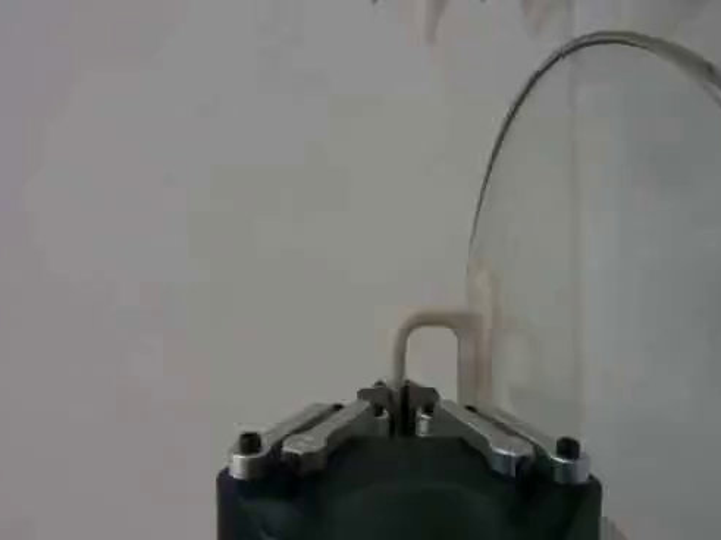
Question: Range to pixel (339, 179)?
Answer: Looks like 53.2 centimeters.

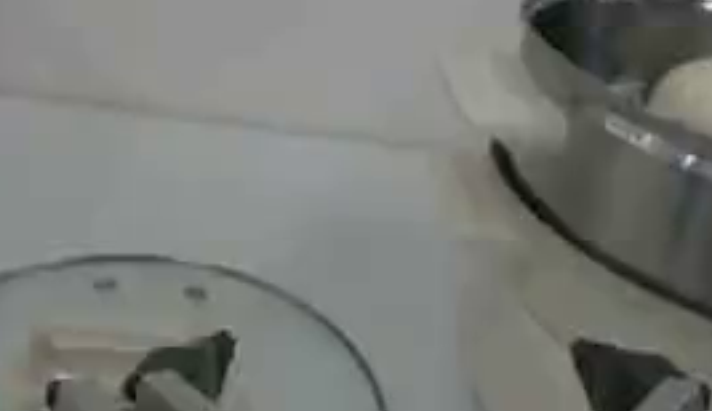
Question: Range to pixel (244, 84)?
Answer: Looks like 76.0 centimeters.

